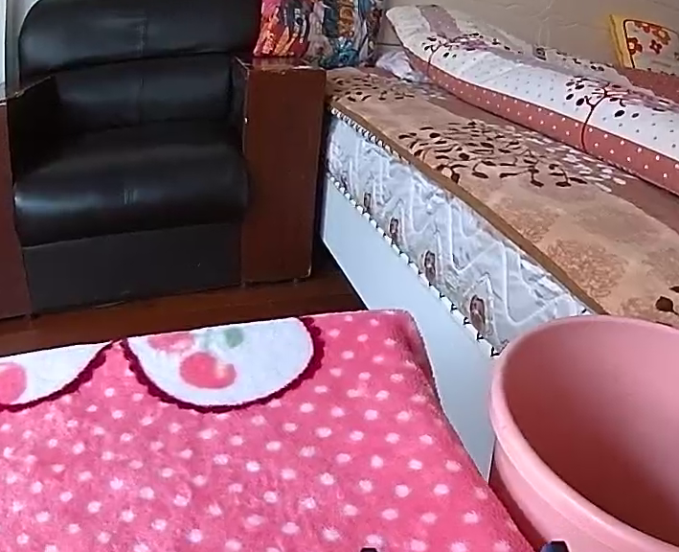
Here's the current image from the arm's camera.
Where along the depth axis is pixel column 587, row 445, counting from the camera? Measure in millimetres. I'd estimate 392 mm.
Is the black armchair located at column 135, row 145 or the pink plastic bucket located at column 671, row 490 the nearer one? I'd say the pink plastic bucket.
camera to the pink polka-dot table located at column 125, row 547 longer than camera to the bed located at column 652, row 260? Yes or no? no
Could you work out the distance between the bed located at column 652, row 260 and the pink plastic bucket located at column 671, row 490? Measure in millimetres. Around 254 mm.
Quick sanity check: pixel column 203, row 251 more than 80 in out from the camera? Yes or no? no
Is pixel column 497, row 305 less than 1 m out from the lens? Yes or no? yes
